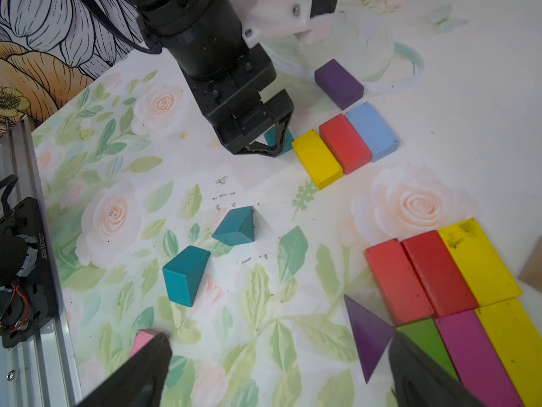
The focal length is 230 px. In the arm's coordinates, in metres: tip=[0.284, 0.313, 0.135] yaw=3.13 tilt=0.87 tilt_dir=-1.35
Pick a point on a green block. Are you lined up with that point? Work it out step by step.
Green block: pixel (421, 337)
Going straight down, the gripper lands at: (315, 325)
Offset right in the picture ≈ 0.081 m
Offset up in the picture ≈ -0.005 m
Picture right, in the arm's axes = (cos(yaw), sin(yaw)) = (cos(3.13), sin(3.13)) = (-1.000, 0.012)
Picture up, in the arm's axes = (-sin(yaw), cos(yaw)) = (-0.012, -1.000)
Move = offset right × picture right + offset up × picture up = 0.081 × (-1.000, 0.012) + (-0.005) × (-0.012, -1.000) = (-0.081, 0.006) m
New position = tip + move = (0.284, 0.313) + (-0.081, 0.006) = (0.203, 0.319) m
Length of the move = √((-0.081)² + 0.006²) = 0.081 m
Lined up (within 0.02 m)? 0.081 ≥ 0.02, so no
